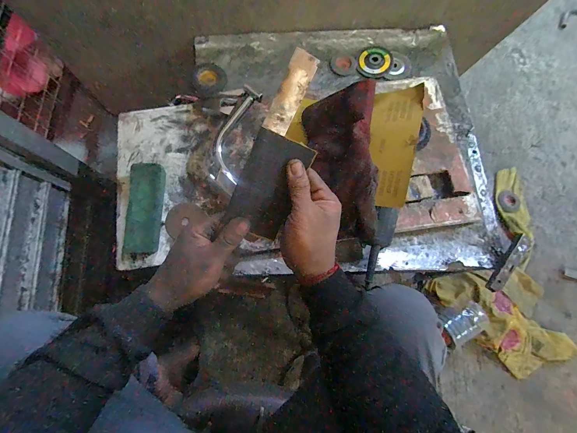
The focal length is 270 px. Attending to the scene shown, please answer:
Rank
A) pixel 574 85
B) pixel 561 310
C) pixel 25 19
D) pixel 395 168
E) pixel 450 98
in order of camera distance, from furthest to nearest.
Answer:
pixel 574 85
pixel 561 310
pixel 25 19
pixel 450 98
pixel 395 168

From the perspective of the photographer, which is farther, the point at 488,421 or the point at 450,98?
the point at 488,421

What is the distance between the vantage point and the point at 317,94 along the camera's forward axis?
2.071 feet

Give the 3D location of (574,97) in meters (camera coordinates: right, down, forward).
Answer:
(1.141, -0.477, 1.098)

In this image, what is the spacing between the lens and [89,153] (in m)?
0.983

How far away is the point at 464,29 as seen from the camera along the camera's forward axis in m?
0.733

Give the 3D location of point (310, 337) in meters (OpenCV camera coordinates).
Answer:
(0.037, 0.205, 0.464)

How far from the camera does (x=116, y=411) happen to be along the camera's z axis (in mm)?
367

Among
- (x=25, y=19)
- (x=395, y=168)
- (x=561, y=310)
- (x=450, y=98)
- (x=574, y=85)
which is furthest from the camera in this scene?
(x=574, y=85)

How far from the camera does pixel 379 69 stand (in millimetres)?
670

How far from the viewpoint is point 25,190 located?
2.012ft

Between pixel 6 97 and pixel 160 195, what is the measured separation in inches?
25.39

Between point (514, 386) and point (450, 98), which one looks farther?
point (514, 386)

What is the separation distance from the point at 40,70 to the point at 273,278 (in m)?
1.014

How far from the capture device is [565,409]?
0.791 m

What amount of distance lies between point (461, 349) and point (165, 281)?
0.888m

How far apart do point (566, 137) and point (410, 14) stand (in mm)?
875

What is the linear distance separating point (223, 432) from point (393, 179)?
482 mm

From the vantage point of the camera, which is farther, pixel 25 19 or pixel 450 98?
pixel 25 19

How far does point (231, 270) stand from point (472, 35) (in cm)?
88.3

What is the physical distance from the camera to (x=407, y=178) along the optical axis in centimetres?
47.6

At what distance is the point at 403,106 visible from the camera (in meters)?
0.507

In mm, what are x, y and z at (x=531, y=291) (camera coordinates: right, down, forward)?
(779, 241, 880)
